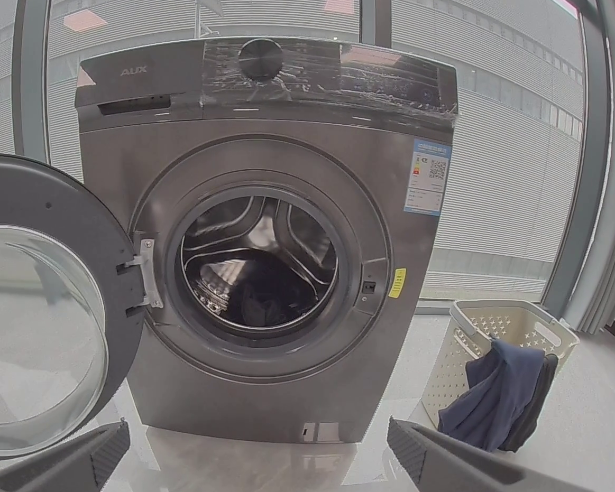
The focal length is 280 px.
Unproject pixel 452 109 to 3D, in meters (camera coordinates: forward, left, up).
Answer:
(0.381, -0.220, 0.205)

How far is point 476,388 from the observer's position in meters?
0.535

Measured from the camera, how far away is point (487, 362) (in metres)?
0.543

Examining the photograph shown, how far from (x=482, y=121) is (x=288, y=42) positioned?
125.6 cm

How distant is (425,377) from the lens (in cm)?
91.4

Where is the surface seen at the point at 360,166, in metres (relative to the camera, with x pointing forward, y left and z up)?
(0.403, -0.078, 0.115)

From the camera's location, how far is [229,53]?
332 millimetres

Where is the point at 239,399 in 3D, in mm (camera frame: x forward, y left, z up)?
(517, 138, -329)

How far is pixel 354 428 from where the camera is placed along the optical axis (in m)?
0.584

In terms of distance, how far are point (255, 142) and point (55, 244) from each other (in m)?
0.305

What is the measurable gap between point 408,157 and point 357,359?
1.207 ft

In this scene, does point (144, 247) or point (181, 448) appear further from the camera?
point (181, 448)

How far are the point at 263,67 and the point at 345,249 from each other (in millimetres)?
288

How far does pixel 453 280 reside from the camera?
144.7 centimetres

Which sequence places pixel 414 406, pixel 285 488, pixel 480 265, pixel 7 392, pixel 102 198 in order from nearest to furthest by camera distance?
pixel 7 392 → pixel 102 198 → pixel 285 488 → pixel 414 406 → pixel 480 265

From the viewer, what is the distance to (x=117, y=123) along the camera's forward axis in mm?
339

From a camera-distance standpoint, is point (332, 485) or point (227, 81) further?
point (332, 485)

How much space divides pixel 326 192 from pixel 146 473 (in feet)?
2.347

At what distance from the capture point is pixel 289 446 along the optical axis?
0.586 meters

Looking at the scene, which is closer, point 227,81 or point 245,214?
point 227,81

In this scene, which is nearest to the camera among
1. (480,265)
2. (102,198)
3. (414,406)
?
(102,198)

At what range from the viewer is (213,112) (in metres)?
0.355

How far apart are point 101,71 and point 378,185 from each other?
450 millimetres
